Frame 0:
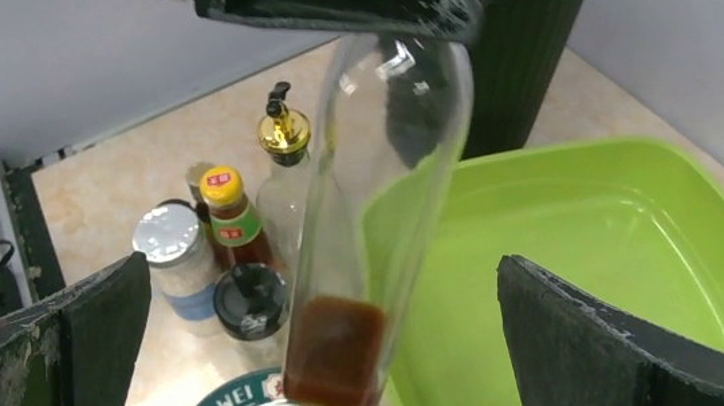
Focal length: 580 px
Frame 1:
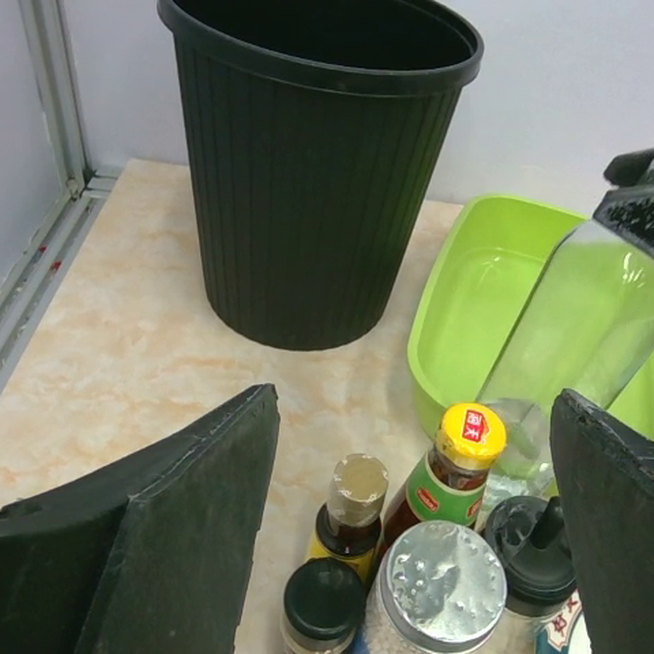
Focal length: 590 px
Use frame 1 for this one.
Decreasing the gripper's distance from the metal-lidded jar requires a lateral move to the right.
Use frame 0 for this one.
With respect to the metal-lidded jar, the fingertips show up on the right side of the frame.
